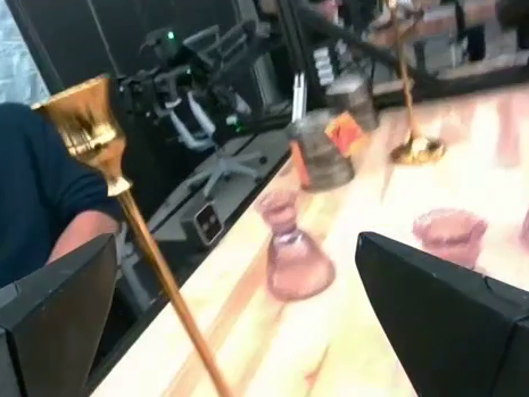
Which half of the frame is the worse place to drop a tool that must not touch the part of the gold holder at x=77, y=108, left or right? left
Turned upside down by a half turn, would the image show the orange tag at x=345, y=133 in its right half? no
